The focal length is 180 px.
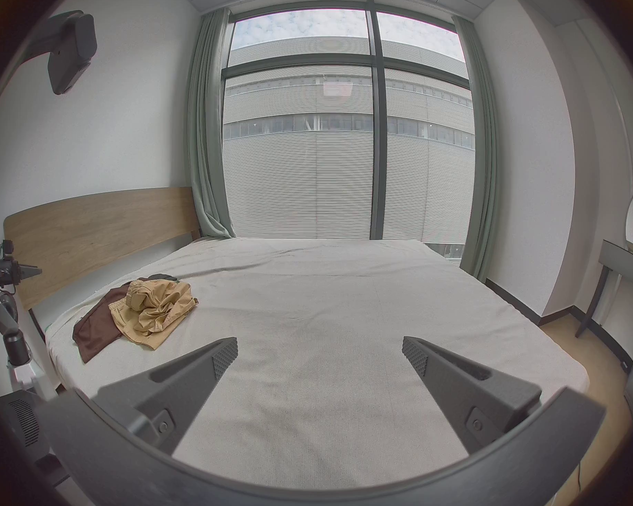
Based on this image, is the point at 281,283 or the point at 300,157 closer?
the point at 281,283

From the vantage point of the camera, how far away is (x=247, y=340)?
0.43 meters

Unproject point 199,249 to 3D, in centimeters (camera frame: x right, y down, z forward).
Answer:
(-85.6, -2.1, 115.7)

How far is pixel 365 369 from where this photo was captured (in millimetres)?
343

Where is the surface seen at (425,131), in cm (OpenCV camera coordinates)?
(91.9, -101.9, 116.5)

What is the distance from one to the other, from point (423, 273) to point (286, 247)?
0.87 meters

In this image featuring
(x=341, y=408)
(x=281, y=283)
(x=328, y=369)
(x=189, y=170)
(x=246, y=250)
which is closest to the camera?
(x=341, y=408)

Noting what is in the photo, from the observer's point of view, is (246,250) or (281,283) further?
(246,250)

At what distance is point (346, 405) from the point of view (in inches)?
10.49

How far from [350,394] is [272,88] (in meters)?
1.96

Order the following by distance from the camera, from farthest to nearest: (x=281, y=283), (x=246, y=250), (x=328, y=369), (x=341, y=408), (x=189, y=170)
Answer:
(x=189, y=170) > (x=246, y=250) > (x=281, y=283) > (x=328, y=369) > (x=341, y=408)

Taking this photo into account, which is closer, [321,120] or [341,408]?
[341,408]

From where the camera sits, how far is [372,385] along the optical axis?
0.30m

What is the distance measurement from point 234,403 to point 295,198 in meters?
1.41

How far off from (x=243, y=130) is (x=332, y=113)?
77.2cm

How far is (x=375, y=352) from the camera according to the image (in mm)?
383

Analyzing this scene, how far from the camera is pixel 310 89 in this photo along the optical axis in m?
1.18

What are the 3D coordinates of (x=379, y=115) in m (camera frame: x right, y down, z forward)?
(0.499, -1.089, 1.145)

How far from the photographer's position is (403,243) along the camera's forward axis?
4.261ft

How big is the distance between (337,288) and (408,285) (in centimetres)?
30.2

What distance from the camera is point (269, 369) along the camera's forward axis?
350mm

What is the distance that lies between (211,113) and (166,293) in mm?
1473

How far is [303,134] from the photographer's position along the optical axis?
130.2 cm
